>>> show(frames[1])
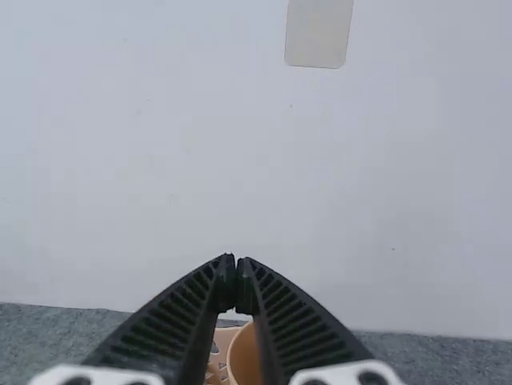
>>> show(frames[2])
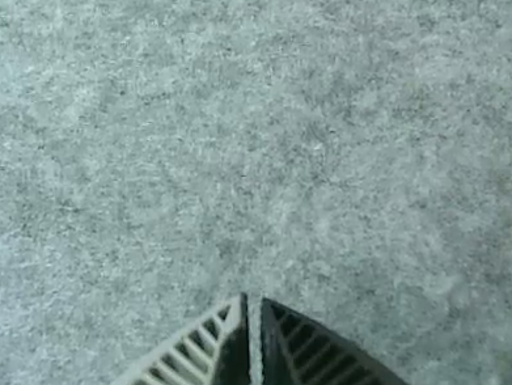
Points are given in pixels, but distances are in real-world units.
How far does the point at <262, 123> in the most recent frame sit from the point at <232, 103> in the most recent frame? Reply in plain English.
1.3 cm
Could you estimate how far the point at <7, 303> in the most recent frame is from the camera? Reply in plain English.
18.3 cm from the camera.
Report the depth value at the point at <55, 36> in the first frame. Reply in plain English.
It's roughly 34.7 cm from the lens.
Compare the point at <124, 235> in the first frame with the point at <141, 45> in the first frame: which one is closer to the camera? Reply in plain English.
It's the point at <141, 45> in the first frame.
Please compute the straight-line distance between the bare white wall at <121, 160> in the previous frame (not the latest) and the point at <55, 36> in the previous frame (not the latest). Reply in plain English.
Close to 13.4 cm.
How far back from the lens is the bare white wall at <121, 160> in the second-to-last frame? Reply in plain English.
It's roughly 40.4 cm from the lens.
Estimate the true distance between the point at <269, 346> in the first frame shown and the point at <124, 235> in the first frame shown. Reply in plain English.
Looks like 40.8 cm.
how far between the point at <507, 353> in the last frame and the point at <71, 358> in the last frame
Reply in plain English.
roughly 12.5 cm
